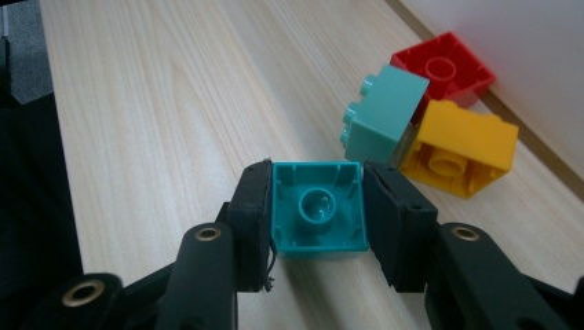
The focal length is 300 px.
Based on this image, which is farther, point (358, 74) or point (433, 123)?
point (358, 74)

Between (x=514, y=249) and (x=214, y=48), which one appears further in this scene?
(x=214, y=48)

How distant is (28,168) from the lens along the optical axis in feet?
0.728

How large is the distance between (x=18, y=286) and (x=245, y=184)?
0.577 feet

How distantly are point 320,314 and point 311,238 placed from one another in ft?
0.131

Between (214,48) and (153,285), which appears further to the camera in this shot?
(214,48)

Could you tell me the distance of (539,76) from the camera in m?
0.111

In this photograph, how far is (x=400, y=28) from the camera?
17.2 centimetres

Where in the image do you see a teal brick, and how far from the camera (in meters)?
(318,209), 0.093 meters

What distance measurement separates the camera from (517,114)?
0.127 metres

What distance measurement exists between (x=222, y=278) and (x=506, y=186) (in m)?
0.129

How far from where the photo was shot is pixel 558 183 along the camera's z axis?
0.127 meters

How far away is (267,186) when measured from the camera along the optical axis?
8.4 centimetres

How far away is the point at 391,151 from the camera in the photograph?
4.45 inches

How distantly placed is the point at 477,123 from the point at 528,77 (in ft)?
0.108

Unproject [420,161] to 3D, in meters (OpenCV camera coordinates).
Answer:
(0.053, -0.001, 0.123)

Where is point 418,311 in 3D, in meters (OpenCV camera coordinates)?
(0.047, 0.055, 0.110)

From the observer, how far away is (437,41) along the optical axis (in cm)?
13.6
